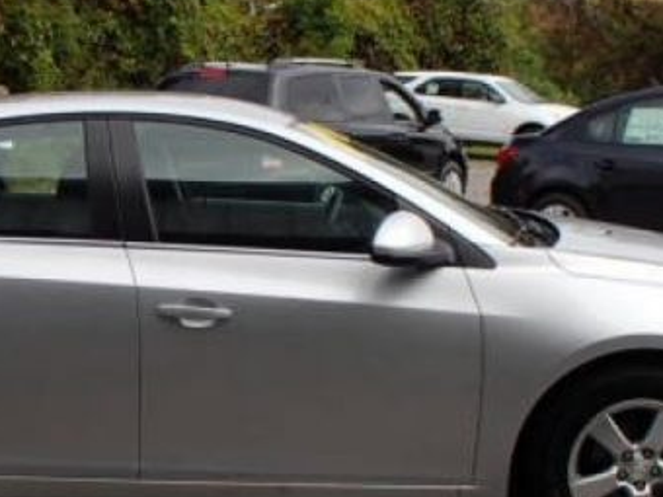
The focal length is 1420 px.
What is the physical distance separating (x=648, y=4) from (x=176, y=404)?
94.6 feet

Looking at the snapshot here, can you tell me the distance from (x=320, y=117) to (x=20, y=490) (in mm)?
8767

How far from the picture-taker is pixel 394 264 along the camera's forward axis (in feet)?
14.7

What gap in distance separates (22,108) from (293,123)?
0.92 metres

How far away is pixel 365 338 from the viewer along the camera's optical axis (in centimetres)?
447

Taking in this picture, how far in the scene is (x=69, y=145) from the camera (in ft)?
15.2

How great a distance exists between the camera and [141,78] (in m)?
21.4

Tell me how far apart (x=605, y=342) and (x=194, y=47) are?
17.6 meters

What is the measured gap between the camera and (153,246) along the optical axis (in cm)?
453

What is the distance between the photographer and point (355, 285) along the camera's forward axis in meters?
4.51

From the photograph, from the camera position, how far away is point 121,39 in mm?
20956

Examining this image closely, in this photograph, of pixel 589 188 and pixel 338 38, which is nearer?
pixel 589 188

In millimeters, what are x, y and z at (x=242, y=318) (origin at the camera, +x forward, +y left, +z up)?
(4446, 280, -221)

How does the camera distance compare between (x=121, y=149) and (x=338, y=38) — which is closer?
(x=121, y=149)

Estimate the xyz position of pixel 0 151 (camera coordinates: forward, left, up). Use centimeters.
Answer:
(462, 109, 32)

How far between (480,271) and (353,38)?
23.8 metres

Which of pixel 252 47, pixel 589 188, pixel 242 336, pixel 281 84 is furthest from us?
pixel 252 47

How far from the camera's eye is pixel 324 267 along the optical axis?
4.54m

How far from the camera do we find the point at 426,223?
15.0 feet

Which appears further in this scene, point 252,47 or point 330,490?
point 252,47

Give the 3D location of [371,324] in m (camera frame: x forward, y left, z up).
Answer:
(4.47, -0.12, -0.24)

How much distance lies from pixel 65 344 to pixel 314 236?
2.87 ft

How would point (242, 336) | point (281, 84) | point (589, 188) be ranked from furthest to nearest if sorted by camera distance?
point (281, 84), point (589, 188), point (242, 336)
